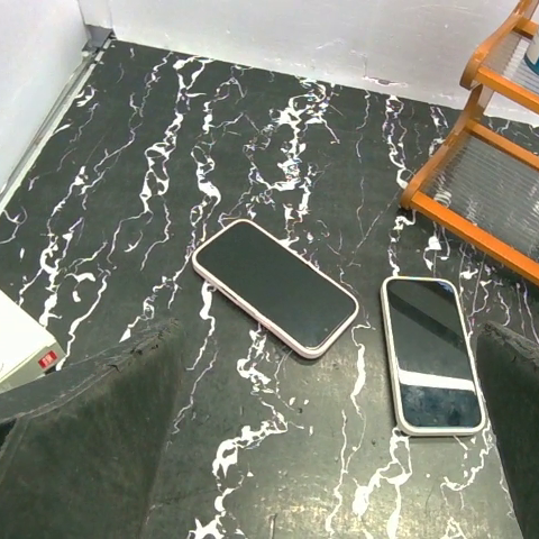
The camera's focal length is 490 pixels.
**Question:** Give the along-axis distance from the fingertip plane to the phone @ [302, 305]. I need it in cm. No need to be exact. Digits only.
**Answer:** 17

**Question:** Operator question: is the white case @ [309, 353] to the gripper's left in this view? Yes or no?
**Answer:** Yes.

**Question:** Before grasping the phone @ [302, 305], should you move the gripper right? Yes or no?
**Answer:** No.

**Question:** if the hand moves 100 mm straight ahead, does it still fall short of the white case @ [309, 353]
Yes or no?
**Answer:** Yes.

